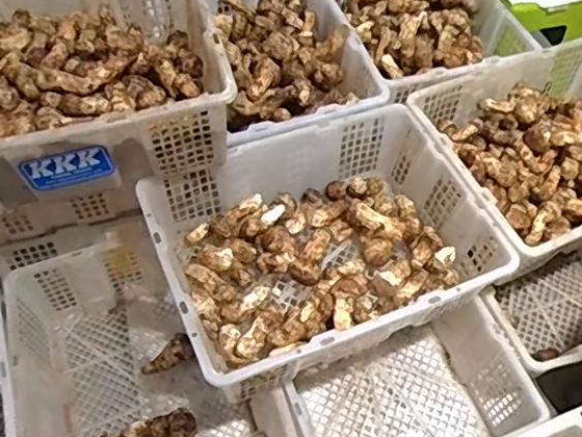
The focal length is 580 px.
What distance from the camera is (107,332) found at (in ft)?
3.643

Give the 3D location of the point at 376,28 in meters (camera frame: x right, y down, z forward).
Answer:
(0.185, -0.406, 1.221)

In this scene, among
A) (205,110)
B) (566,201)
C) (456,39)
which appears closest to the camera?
(205,110)

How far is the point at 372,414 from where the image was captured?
1026 mm

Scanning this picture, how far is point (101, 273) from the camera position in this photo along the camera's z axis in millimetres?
1057

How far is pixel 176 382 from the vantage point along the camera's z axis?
105.5 cm

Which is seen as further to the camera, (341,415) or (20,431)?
(341,415)

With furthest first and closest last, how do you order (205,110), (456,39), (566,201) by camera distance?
(456,39)
(566,201)
(205,110)

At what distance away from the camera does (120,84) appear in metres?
0.836

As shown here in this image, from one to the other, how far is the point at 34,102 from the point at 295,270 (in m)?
0.453

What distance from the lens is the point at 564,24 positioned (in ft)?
4.318

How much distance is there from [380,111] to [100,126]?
1.584ft

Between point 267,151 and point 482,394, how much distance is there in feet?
1.877

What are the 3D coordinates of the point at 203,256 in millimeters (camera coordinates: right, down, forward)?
(-143, 62, 963)

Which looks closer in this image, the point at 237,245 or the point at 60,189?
the point at 60,189

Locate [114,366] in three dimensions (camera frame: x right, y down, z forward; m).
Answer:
(-0.316, 0.267, 1.067)

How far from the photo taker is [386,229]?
0.947 meters

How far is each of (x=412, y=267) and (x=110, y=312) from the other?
57.7 centimetres

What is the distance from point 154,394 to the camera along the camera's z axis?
1.034 metres

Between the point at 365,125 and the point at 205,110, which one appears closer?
the point at 205,110

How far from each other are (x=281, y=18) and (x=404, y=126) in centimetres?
37.6

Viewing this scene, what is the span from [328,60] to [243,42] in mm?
184

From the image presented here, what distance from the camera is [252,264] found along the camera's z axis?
3.188 ft
